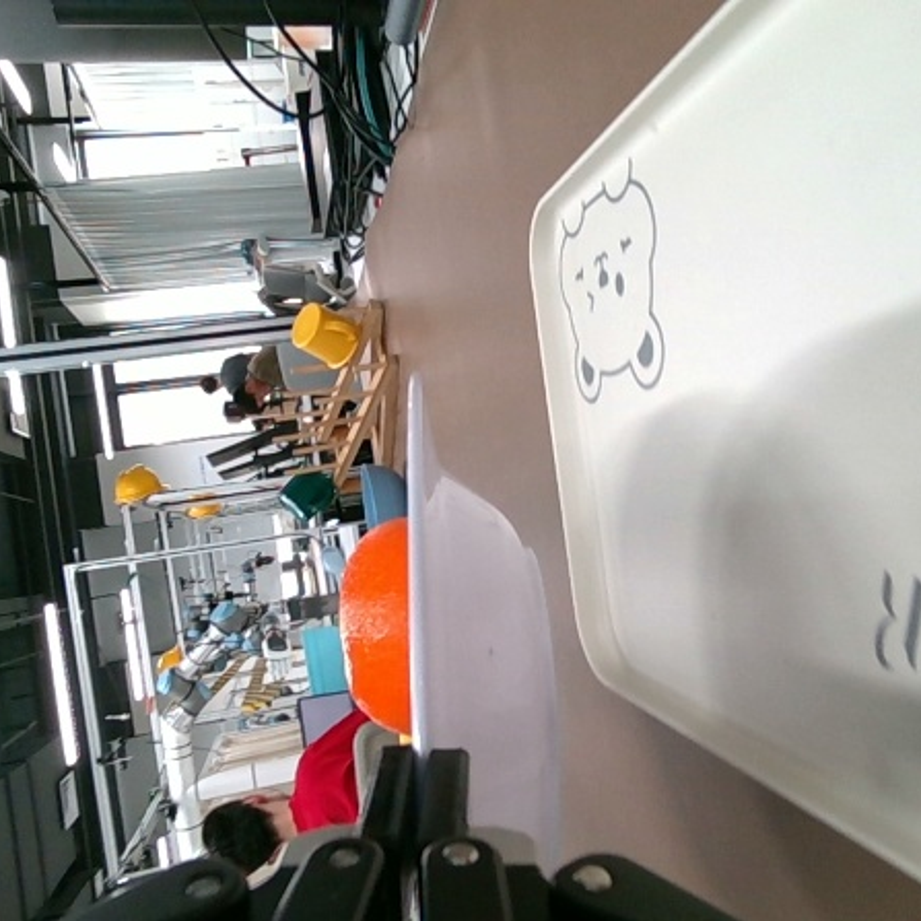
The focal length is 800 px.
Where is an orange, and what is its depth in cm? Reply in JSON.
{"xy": [373, 588], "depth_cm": 22.5}
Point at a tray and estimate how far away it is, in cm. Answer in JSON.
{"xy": [831, 277], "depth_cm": 23.9}
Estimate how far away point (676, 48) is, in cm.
30.6
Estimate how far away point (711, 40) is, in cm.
26.6
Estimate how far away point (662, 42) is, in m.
0.316
